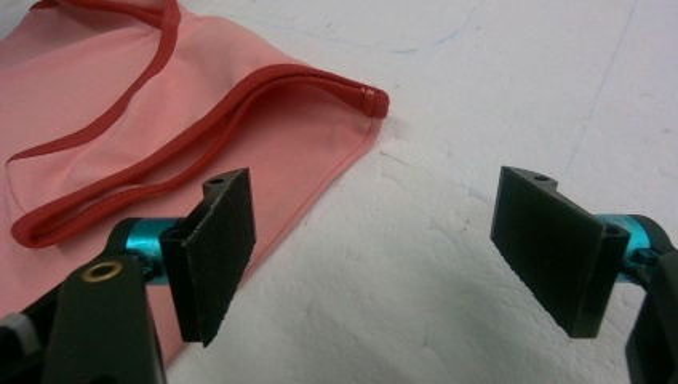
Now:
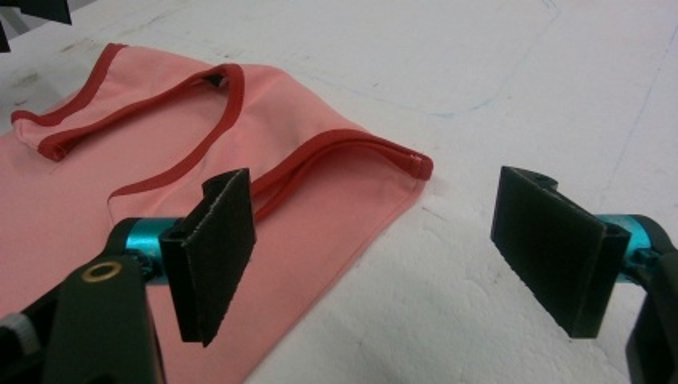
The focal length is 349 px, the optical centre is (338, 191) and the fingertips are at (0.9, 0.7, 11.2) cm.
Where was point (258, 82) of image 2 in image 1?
[193, 24]
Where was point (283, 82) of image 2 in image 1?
[222, 23]
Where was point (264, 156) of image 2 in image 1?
[197, 104]
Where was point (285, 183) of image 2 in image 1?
[219, 132]
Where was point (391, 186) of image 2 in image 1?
[343, 130]
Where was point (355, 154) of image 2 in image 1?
[299, 93]
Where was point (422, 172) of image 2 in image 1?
[377, 108]
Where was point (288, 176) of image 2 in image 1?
[222, 124]
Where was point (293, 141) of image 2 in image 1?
[227, 82]
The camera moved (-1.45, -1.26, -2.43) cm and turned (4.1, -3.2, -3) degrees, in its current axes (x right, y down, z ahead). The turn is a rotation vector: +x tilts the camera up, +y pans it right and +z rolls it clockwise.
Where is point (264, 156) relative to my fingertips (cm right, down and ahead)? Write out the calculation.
In image 1: (197, 104)
Lens distortion: small
With the camera's turn undone = (197, 104) rotated by (-4.1, 3.2, 3) degrees = (225, 125)
Parallax in x = 225 - 264 = -39 px
Pixels from centre = 225 - 338 = -113 px
Depth = (focal length × move right - pixels from centre × move ahead) / parallax = (349 × (-1.45) - (-113) × (-2.43)) / (-39) = (-506.05 - 274.59) / (-39) = -780.64 / (-39) = 20.0 cm
Right of the camera = (x - centre x) × depth / focal length = (264 - 338) × 20.0 / 349 = -4.2 cm
Down from the camera = (y - centre y) × depth / focal length = (156 - 191) × 20.0 / 349 = -2.0 cm
Offset = (right, down, depth) - fingertips = (-4.2, -2.0, 20.0) - (0.9, 0.7, 11.2) = (-5.1, -2.7, 8.8) cm
Between the fingers? no
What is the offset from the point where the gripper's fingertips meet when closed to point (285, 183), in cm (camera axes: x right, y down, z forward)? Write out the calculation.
In image 1: (219, 132)
Lens distortion: small
With the camera's turn undone = (219, 132) rotated by (-4.1, 3.2, 3) degrees = (244, 153)
Parallax in x = 244 - 285 = -41 px
Pixels from centre = 244 - 338 = -94 px
Depth = (focal length × move right - pixels from centre × move ahead) / parallax = (349 × (-1.45) - (-94) × (-2.43)) / (-41) = (-506.05 - 228.42) / (-41) = -734.47 / (-41) = 17.9 cm
Right of the camera = (x - centre x) × depth / focal length = (285 - 338) × 17.9 / 349 = -2.7 cm
Down from the camera = (y - centre y) × depth / focal length = (183 - 191) × 17.9 / 349 = -0.4 cm
Offset = (right, down, depth) - fingertips = (-2.7, -0.4, 17.9) - (0.9, 0.7, 11.2) = (-3.6, -1.1, 6.7) cm
Between the fingers? no
